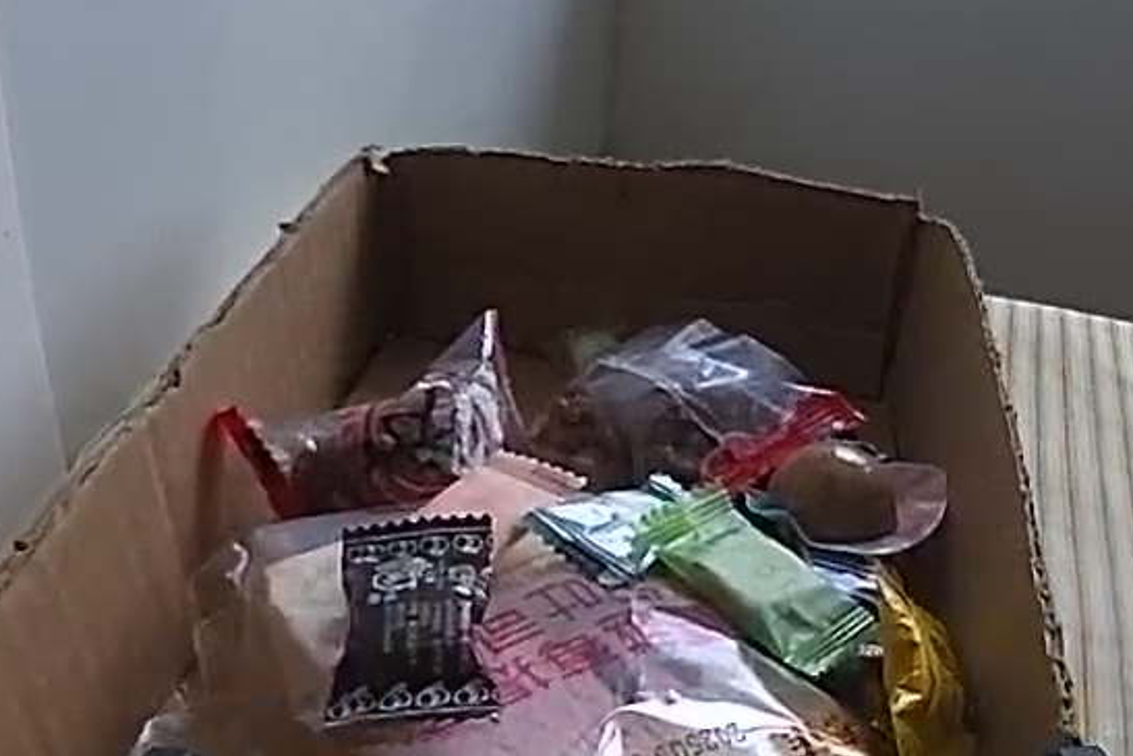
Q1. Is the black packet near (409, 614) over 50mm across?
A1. no

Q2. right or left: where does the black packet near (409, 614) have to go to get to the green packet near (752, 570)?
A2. right

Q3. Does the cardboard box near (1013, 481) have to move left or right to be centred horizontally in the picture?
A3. left

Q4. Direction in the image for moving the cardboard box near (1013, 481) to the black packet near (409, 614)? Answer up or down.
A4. down

